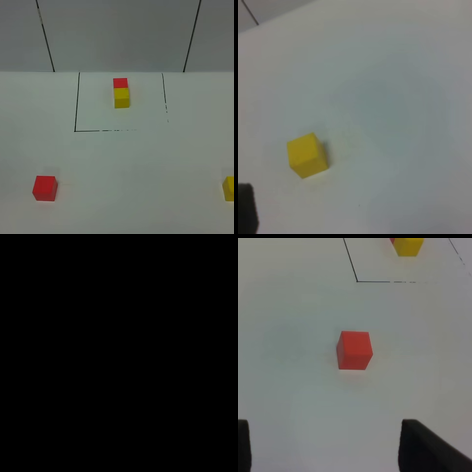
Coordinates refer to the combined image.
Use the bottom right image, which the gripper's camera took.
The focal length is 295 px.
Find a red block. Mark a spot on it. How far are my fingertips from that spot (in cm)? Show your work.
Where the fingertips would meet: at (327, 428), depth ≈ 12.4 cm
Red block: at (354, 350), depth ≈ 37.9 cm
Forward = object depth − fingertip depth = 37.9 − 12.4 = 25.5 cm
Right of the fingertips ≈ 4.2 cm
Down from the fingertips ≈ -3.8 cm
Total distance = √(forward² + right² + down²) = √(25.5² + 4.2² + (-3.8)²) = 26.1 cm
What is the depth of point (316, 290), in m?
0.50
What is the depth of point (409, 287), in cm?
53.7
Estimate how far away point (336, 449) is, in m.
0.34
